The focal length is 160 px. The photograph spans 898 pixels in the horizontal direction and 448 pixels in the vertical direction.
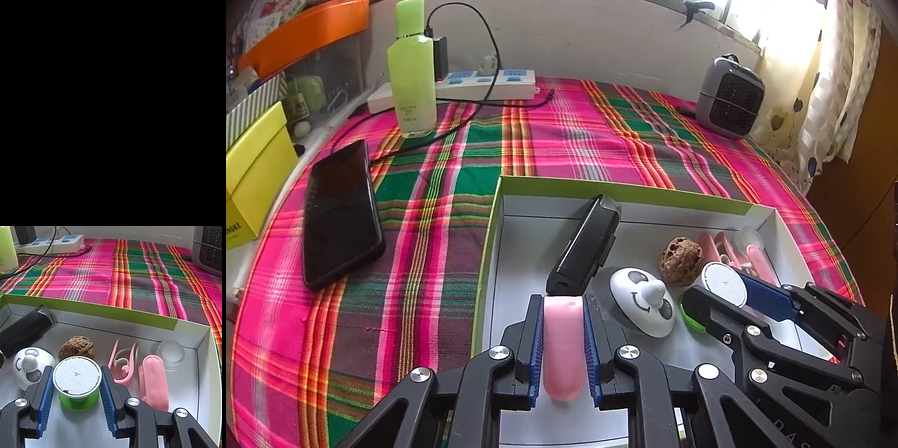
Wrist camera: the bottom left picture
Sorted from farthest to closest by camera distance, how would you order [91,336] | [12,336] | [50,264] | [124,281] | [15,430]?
[50,264] → [124,281] → [91,336] → [12,336] → [15,430]

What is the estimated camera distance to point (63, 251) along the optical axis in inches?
12.94

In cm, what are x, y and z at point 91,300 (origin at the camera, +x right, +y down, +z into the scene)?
(-2.5, -4.8, 21.2)

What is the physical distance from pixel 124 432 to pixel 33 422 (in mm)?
45

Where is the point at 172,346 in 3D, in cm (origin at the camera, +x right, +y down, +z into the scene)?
(5.8, 0.9, 14.5)

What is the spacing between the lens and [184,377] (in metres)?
0.14

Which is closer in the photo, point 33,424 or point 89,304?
point 33,424

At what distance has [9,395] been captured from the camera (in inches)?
4.78

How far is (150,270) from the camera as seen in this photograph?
28.0cm

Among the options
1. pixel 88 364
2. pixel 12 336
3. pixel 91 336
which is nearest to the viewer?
pixel 88 364

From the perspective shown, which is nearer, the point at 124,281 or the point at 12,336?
the point at 12,336

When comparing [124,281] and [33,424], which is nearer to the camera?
[33,424]

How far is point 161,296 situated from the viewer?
0.23 metres

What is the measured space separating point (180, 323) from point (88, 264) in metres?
0.22

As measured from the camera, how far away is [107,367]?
119 millimetres

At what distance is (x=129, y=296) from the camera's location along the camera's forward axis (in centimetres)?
22.1

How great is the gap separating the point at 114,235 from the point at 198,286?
35.1 centimetres

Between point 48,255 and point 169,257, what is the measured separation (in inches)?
11.19

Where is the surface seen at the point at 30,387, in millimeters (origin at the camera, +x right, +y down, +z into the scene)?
(-47, 32, 86)

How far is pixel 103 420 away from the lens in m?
0.12

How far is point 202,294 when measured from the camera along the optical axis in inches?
9.50

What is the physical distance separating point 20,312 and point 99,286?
0.397ft

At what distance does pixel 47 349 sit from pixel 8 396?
6.2 centimetres
